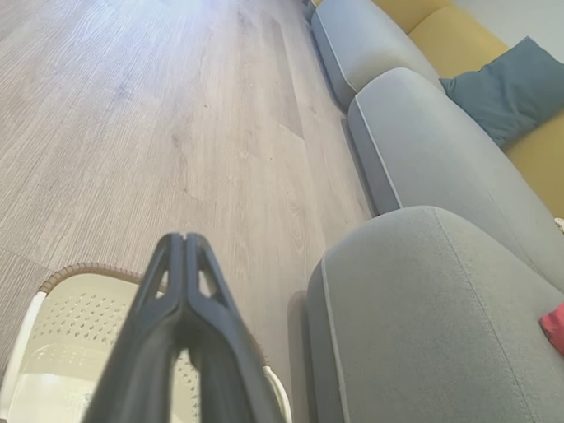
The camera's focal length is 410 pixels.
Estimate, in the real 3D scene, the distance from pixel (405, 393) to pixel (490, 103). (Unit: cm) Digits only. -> 164.4
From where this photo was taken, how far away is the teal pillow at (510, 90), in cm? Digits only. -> 185.8
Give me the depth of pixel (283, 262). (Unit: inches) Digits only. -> 36.4
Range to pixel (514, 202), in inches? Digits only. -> 48.7
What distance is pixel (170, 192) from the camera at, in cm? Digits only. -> 80.0
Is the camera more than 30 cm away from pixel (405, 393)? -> yes
